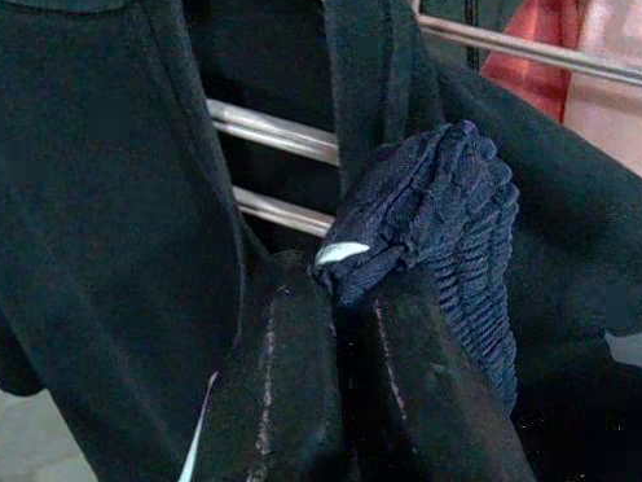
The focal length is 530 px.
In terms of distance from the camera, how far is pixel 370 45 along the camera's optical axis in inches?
5.13

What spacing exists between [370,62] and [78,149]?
11.9 centimetres

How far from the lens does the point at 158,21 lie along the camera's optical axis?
5.90 inches

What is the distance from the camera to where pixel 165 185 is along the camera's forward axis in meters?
0.20

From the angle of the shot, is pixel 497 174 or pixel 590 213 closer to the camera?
pixel 497 174

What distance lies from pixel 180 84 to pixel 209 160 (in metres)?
0.03

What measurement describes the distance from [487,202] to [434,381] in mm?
51

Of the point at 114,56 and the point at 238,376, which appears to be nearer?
the point at 238,376

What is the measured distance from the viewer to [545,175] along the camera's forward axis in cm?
14.0

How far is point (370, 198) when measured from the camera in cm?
9.4

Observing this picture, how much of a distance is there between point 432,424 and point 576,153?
104 mm

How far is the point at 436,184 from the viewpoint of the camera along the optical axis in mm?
94

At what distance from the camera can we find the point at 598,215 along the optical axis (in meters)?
0.14

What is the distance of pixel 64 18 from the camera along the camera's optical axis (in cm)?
16.1

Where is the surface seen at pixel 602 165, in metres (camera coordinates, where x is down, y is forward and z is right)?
(-0.019, 0.138, 0.072)

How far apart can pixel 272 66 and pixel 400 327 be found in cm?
11.3

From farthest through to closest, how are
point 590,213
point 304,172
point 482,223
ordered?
point 304,172, point 590,213, point 482,223

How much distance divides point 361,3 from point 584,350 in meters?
0.13

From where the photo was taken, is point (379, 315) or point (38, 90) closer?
point (379, 315)

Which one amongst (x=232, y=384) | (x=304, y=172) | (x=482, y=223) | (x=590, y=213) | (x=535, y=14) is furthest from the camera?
(x=535, y=14)

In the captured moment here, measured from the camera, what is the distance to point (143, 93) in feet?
0.56

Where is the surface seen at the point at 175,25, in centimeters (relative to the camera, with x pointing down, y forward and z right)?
(-6.1, 14.7, -4.1)

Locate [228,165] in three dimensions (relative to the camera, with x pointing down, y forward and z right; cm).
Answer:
(-2.7, 18.7, -3.3)
